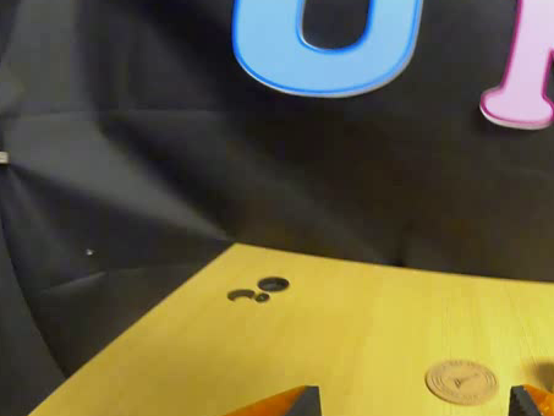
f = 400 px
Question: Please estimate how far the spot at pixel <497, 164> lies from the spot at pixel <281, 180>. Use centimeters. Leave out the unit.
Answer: 36.9

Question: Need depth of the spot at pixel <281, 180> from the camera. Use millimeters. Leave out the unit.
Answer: 695

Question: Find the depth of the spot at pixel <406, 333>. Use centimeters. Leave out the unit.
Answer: 51.0

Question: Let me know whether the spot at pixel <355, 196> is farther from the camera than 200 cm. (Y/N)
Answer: N

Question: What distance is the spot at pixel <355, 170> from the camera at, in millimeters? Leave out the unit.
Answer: 636

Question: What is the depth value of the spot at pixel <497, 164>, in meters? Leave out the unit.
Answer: 0.539

